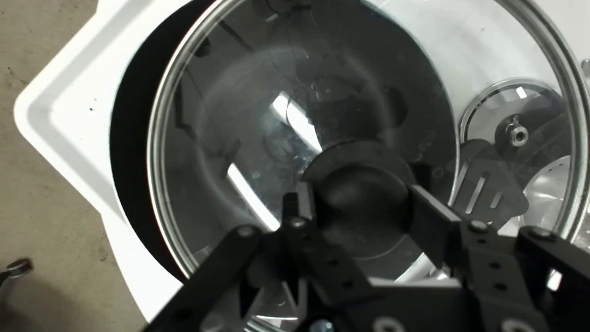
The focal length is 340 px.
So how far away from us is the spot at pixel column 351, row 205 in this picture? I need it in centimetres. About 14.9 cm
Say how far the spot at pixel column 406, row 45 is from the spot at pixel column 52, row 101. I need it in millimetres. About 351 mm
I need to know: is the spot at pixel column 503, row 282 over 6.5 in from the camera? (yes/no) No
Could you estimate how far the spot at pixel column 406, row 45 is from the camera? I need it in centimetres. About 19.6 cm
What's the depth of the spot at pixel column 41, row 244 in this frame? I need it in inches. About 55.5 in
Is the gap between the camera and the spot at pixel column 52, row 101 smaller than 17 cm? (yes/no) No
